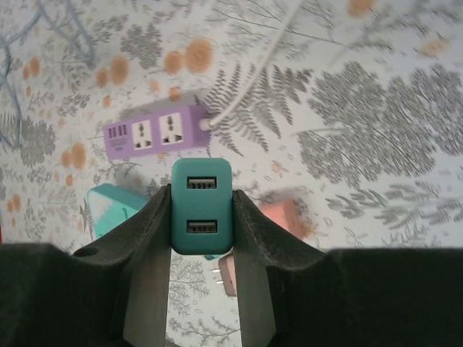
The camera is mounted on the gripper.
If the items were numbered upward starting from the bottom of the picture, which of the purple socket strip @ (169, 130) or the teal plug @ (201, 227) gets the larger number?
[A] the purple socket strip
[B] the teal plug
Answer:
A
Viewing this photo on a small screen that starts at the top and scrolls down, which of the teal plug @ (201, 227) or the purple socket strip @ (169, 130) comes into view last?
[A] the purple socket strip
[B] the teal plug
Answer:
B
